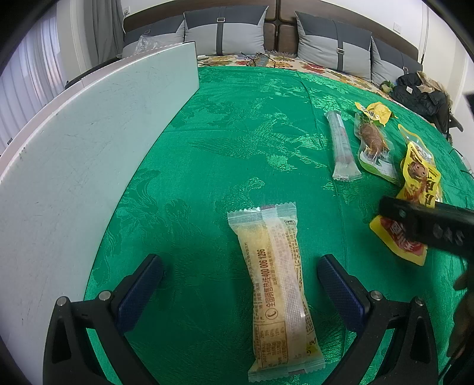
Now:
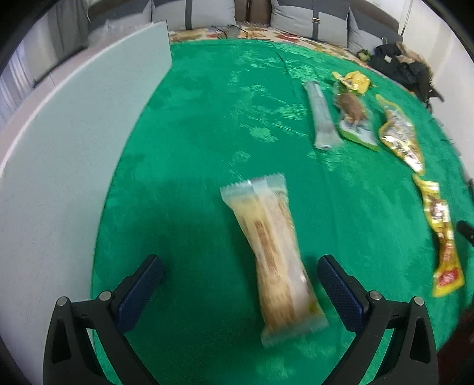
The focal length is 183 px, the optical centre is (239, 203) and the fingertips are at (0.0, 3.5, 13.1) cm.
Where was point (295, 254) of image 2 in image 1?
[297, 288]
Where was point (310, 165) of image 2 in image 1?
[325, 197]
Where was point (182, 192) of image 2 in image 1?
[190, 212]
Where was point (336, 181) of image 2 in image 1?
[351, 215]
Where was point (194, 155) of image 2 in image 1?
[208, 176]
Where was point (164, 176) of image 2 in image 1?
[175, 193]
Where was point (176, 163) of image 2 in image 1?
[189, 183]
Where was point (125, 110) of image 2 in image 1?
[147, 124]
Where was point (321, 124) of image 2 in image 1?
[340, 155]
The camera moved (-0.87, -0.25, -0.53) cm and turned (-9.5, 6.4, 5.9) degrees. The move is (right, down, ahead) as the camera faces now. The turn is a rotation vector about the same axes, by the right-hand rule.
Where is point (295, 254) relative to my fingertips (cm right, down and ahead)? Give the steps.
Same point in image 1: (297, 288)
Lens distortion: too large to triangulate
Depth ≈ 10.5 cm
Right of the camera ≈ 3.4 cm
Down from the camera ≈ 3.2 cm
Offset = (right, down, depth) - fingertips = (3.4, 3.2, 10.5) - (0.0, 3.5, 13.1) = (3.4, -0.3, -2.6) cm
If I closed now, would that point be between the fingertips? maybe
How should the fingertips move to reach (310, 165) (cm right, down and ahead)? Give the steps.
Same point in image 1: (325, 197)
Lens distortion: too large to triangulate
Depth ≈ 15.8 cm
Right of the camera ≈ 6.6 cm
Down from the camera ≈ -3.5 cm
Offset = (right, down, depth) - fingertips = (6.6, -3.5, 15.8) - (0.0, 3.5, 13.1) = (6.6, -7.0, 2.7) cm
If I closed now, would that point be between the fingertips? no
